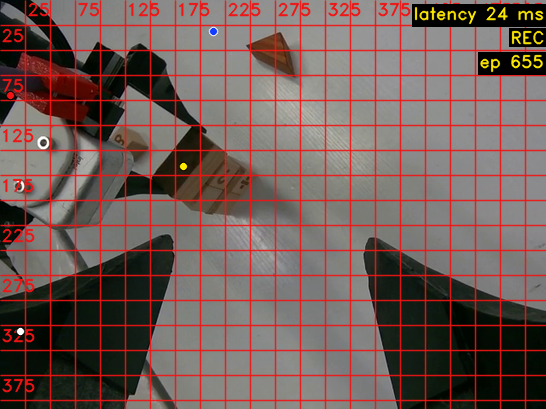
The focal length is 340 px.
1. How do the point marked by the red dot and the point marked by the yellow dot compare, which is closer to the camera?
The point marked by the red dot
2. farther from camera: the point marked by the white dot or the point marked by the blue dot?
The point marked by the blue dot
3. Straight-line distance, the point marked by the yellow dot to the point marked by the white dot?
23.7 centimetres
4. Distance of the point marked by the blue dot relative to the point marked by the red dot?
30.6 centimetres
